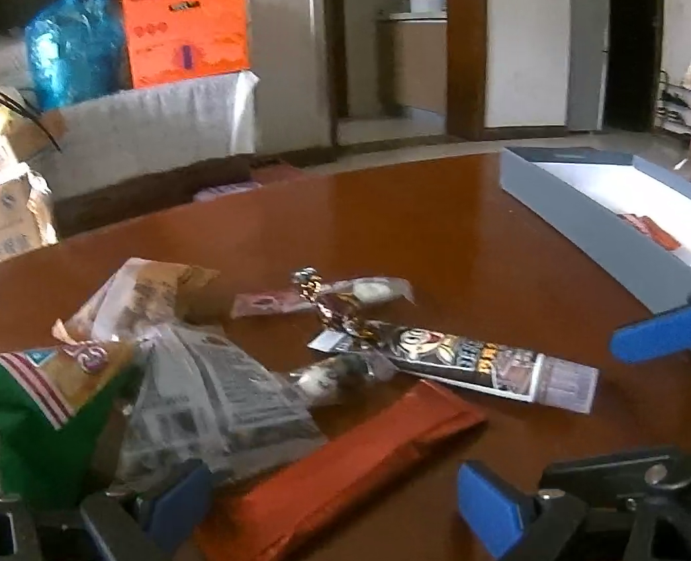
camera range to the surface at (15, 310) (feet): 1
camera depth of the surface at (641, 91) (feet): 12
point-to-point distance the surface at (175, 83)–the surface at (453, 515) (feet): 5
the surface at (357, 274) vs the surface at (453, 515) nearer: surface at (453, 515)
distance from the surface at (87, 106) to the surface at (357, 274) (feet): 5
